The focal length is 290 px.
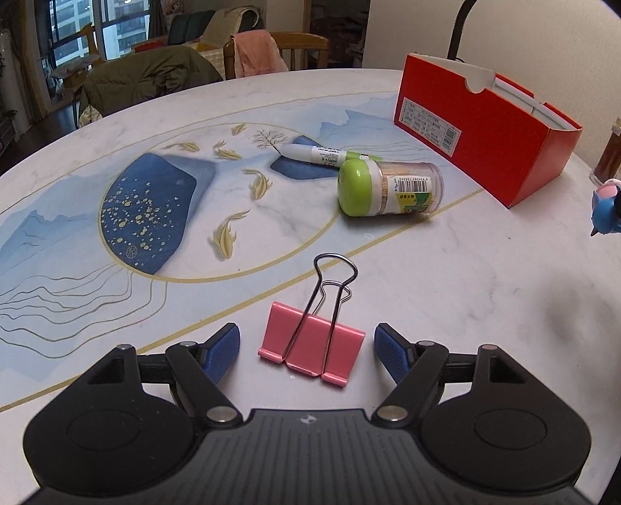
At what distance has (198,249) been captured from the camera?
0.204 m

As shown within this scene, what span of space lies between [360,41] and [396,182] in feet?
12.051

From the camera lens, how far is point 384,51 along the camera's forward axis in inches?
37.82

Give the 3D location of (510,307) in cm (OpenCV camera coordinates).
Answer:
(15.8, 3.7, 18.4)

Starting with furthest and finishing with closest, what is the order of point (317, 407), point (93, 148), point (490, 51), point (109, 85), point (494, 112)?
point (109, 85), point (490, 51), point (93, 148), point (494, 112), point (317, 407)

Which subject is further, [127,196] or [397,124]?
[397,124]

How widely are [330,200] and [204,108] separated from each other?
283 mm

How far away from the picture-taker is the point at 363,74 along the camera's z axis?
0.564m

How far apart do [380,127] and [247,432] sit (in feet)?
1.286

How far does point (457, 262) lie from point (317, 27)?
4188 millimetres

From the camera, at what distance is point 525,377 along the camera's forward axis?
6.2cm

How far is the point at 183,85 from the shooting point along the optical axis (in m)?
0.890

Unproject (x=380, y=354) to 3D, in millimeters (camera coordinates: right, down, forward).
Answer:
(37, 48, 136)

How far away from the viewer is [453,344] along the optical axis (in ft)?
0.540

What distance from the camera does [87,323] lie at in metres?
0.156

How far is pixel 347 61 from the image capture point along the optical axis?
9.697 ft

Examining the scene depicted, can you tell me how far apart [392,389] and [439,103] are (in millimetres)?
319

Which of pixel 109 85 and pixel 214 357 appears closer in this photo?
pixel 214 357

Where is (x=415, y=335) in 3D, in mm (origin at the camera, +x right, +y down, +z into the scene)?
(68, 47, 170)

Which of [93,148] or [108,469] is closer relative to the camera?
[108,469]

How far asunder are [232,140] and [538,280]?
353 mm

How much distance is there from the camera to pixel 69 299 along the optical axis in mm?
165

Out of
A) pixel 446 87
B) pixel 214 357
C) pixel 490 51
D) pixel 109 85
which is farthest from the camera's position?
pixel 109 85
